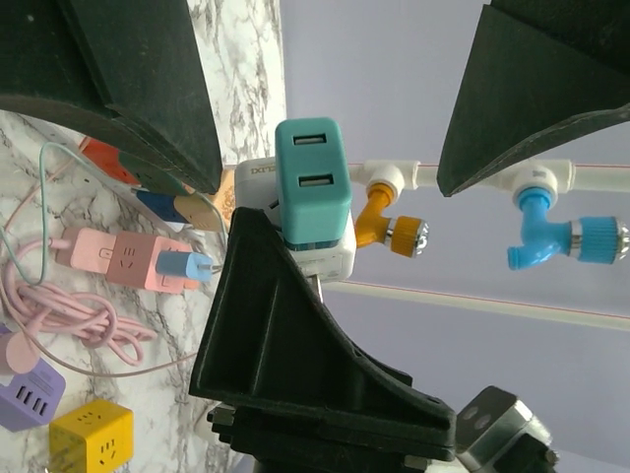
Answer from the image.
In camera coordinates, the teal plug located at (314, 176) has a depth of 14.0 centimeters.
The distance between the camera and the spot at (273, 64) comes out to 74.6 centimeters.
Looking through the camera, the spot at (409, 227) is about 36.1 centimeters away.
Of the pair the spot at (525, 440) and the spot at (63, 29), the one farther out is the spot at (525, 440).
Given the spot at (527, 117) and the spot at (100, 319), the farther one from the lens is the spot at (100, 319).
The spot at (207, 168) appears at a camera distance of 13.0 centimeters.
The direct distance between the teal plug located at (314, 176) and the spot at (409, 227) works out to 23.9 centimeters.
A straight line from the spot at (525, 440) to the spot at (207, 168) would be 18.2 centimeters long.
